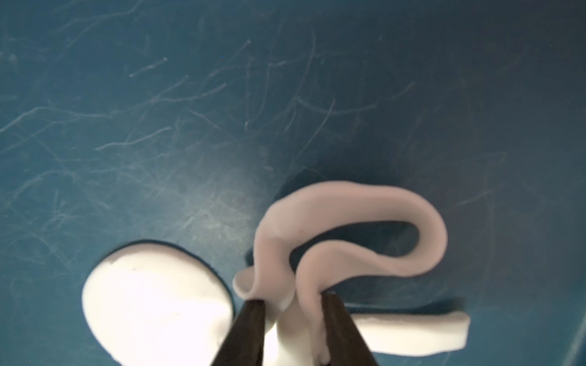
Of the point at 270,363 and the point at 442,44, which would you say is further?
the point at 270,363

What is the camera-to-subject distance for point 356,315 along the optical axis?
10.5 centimetres

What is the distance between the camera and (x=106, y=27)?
0.262ft

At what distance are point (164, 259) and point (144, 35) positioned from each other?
0.245ft

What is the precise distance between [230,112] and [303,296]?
6.4 cm

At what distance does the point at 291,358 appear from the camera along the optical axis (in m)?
0.100

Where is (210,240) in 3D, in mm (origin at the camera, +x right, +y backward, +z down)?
(-32, -100, 20)

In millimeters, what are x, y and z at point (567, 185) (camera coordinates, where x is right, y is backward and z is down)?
(92, -88, 1)

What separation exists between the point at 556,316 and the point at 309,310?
9.8 centimetres

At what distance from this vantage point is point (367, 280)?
0.102 metres

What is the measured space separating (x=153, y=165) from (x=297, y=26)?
0.067m

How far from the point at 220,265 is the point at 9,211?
8.8 cm

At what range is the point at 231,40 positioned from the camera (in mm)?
79

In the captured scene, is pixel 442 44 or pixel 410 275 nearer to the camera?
pixel 442 44

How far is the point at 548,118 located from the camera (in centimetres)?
8.2

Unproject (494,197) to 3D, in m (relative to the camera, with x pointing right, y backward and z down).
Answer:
(0.069, -0.090, 0.004)

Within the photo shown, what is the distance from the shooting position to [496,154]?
86mm

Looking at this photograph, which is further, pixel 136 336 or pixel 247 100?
pixel 136 336

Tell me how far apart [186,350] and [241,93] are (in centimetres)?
10.4

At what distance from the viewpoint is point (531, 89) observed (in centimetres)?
8.0

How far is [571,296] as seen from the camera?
101 mm
